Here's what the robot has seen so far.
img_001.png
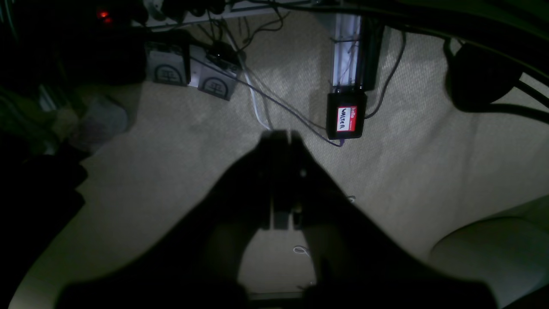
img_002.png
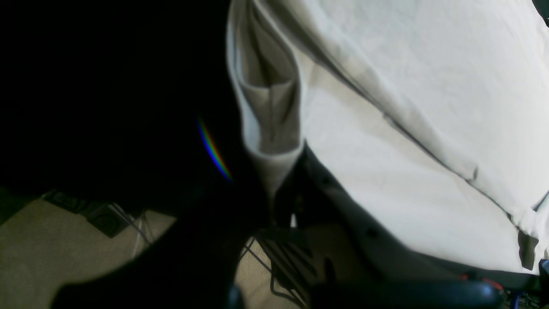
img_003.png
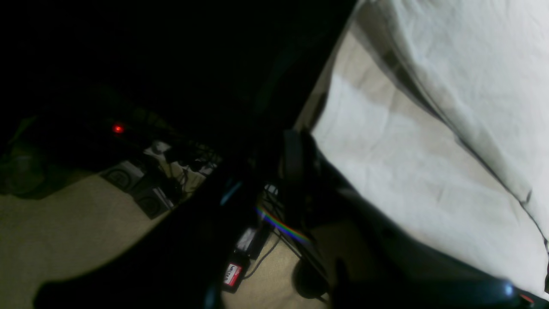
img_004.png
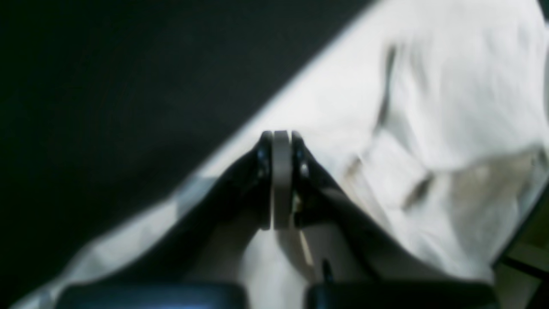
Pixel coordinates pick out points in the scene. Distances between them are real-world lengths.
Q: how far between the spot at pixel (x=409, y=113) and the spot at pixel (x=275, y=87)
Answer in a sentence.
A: The straight-line distance between the spot at pixel (x=409, y=113) and the spot at pixel (x=275, y=87) is 0.09 m.
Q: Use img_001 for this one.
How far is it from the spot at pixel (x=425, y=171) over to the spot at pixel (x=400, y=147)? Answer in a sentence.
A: The spot at pixel (x=400, y=147) lies at a distance from the spot at pixel (x=425, y=171) of about 0.09 m.
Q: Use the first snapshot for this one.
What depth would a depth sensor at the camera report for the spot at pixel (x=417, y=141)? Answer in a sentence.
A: The image puts the spot at pixel (x=417, y=141) at a depth of 0.45 m.
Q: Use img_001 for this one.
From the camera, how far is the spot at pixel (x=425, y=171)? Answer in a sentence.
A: As far as I can tell, the spot at pixel (x=425, y=171) is 0.49 m from the camera.
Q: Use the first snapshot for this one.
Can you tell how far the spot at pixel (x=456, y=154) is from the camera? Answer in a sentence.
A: As far as I can tell, the spot at pixel (x=456, y=154) is 0.46 m from the camera.
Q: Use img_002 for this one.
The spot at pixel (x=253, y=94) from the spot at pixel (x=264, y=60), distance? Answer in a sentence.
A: Measured point to point, the spot at pixel (x=253, y=94) and the spot at pixel (x=264, y=60) are 0.02 m apart.
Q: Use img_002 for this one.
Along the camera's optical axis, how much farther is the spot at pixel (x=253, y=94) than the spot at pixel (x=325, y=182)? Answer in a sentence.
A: From the camera, the spot at pixel (x=253, y=94) is more distant than the spot at pixel (x=325, y=182) by 0.03 m.
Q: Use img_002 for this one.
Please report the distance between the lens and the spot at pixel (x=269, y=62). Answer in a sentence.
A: From the lens, the spot at pixel (x=269, y=62) is about 0.12 m away.
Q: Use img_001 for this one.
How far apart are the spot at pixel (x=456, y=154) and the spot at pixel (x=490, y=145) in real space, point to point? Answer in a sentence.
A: As the crow flies, the spot at pixel (x=456, y=154) to the spot at pixel (x=490, y=145) is 0.06 m.
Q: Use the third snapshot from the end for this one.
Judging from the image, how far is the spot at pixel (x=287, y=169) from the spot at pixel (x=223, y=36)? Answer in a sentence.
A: A straight line from the spot at pixel (x=287, y=169) to the spot at pixel (x=223, y=36) would be 0.08 m long.
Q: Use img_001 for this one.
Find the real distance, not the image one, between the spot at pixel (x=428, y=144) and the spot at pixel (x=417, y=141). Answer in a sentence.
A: The spot at pixel (x=428, y=144) and the spot at pixel (x=417, y=141) are 0.02 m apart.
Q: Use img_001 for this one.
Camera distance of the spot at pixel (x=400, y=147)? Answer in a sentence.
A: In camera coordinates, the spot at pixel (x=400, y=147) has a depth of 0.46 m.
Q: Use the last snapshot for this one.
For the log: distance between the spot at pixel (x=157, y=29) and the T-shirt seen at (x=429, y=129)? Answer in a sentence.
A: The distance from the spot at pixel (x=157, y=29) to the T-shirt seen at (x=429, y=129) is 0.17 m.
